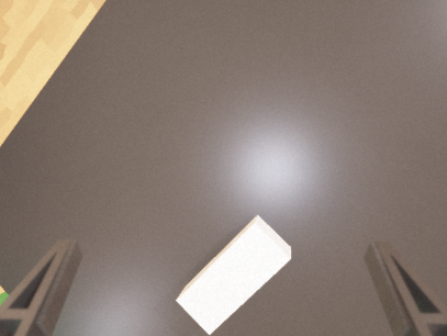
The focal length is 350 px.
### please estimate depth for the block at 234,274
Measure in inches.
About 10.9 in

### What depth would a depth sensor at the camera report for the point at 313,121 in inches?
About 11.2 in

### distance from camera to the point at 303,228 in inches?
About 11.6 in

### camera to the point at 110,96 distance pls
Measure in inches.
About 12.4 in

